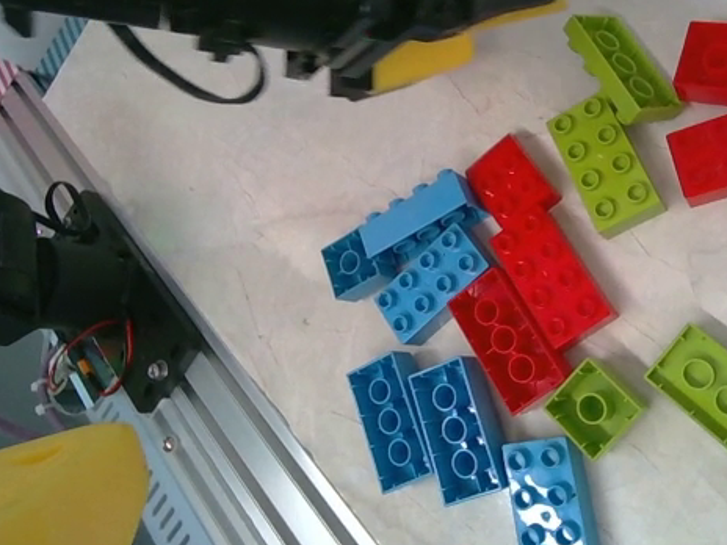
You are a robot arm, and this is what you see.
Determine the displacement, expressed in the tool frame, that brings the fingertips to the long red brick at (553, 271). 5.2 cm to the right, 7.8 cm down, 18.2 cm forward.
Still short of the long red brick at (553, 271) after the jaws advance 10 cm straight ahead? Yep.
